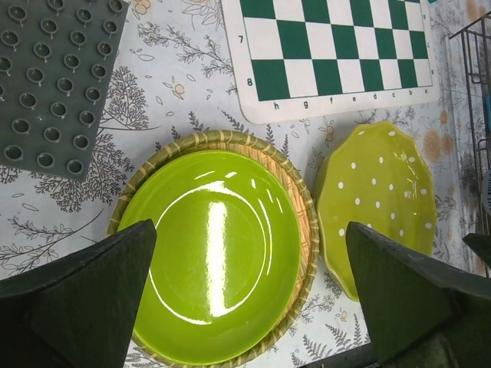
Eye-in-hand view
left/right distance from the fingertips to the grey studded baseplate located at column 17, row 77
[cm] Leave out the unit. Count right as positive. -13.5
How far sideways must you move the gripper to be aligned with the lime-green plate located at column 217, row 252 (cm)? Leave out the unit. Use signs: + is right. -2.4
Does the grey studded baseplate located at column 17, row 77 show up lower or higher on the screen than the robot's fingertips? higher
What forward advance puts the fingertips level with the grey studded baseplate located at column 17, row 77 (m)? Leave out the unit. 0.090
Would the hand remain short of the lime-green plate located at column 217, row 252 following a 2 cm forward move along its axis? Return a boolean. true
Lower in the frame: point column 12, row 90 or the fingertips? the fingertips
